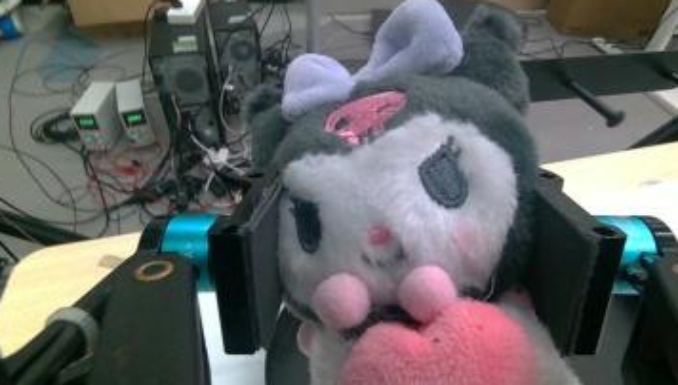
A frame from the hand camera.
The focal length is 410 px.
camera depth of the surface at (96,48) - 1.99 metres
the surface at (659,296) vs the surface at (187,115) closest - The surface at (659,296)
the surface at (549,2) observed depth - 2.48 metres
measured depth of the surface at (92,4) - 1.90 metres
